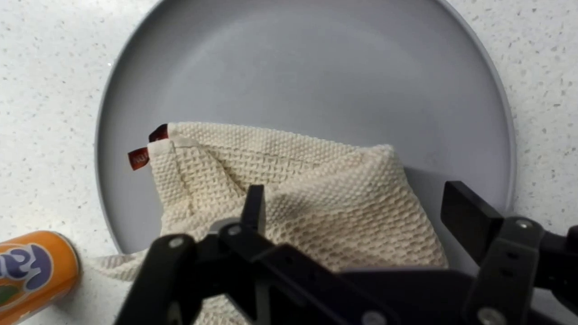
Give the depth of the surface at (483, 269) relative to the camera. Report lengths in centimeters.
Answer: 8.9 centimeters
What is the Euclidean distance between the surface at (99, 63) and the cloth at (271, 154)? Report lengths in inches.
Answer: 5.9 inches
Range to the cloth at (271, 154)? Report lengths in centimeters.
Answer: 20.0 centimeters
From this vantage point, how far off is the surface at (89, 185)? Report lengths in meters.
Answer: 0.249 meters
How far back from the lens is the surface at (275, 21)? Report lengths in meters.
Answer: 0.216 meters
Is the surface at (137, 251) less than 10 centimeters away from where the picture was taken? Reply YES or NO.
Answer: NO
